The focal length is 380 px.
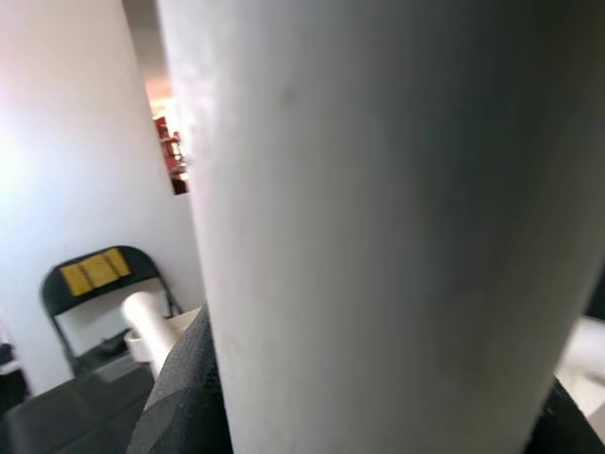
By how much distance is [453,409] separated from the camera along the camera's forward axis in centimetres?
5.7

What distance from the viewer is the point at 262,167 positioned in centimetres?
4.7

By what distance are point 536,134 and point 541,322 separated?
2.8 centimetres

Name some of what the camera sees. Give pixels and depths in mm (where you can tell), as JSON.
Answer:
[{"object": "held leg", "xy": [378, 237], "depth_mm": 47}, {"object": "folding chair", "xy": [94, 275]}]

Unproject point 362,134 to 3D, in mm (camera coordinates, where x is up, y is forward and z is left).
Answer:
(10, 43, -7)

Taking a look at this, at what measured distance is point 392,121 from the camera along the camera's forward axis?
4.2cm

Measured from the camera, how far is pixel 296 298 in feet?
0.17

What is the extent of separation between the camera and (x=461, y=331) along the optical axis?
0.168 ft

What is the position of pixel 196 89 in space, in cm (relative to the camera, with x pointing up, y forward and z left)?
(1.6, 4.7, 1.3)

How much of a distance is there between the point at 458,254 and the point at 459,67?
22mm

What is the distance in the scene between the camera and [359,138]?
4.3cm

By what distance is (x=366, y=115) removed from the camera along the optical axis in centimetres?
4.2

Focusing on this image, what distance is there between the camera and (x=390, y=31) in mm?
39

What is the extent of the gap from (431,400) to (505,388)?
0.46 inches
